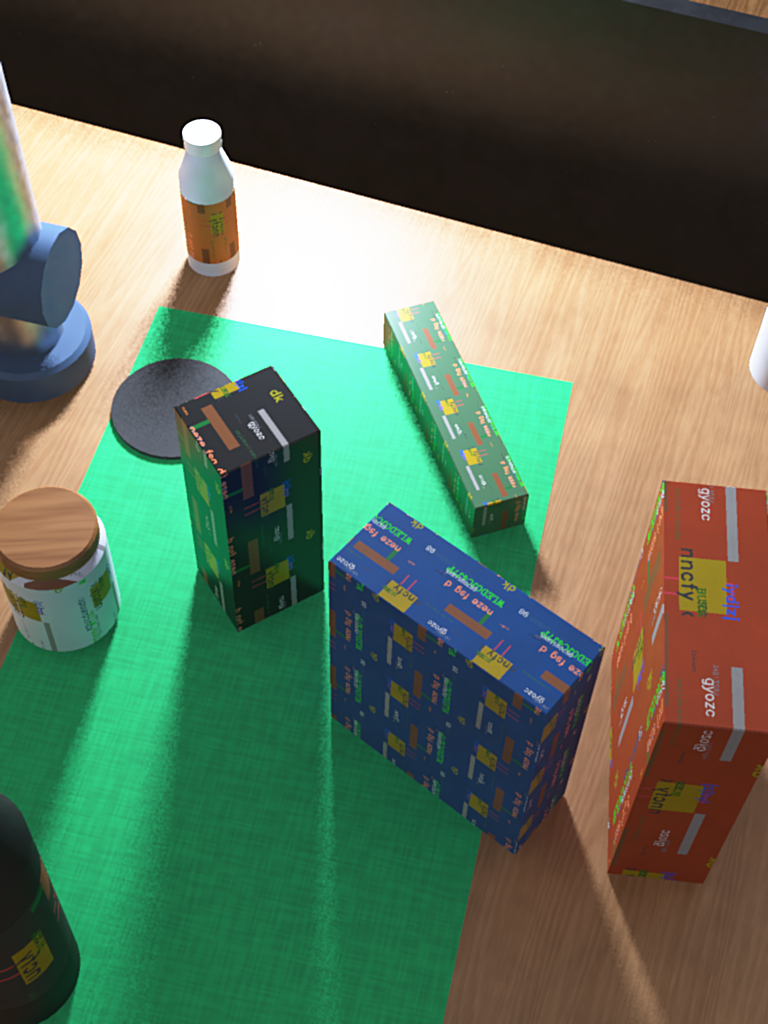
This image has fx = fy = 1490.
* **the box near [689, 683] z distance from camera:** 32.3 inches.
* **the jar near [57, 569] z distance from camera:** 38.8 inches.
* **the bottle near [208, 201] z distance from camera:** 48.1 inches.
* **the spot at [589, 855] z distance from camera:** 38.9 inches.
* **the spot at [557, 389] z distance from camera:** 48.2 inches.
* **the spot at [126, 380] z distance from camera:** 47.8 inches.
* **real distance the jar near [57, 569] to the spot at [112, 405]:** 9.7 inches.
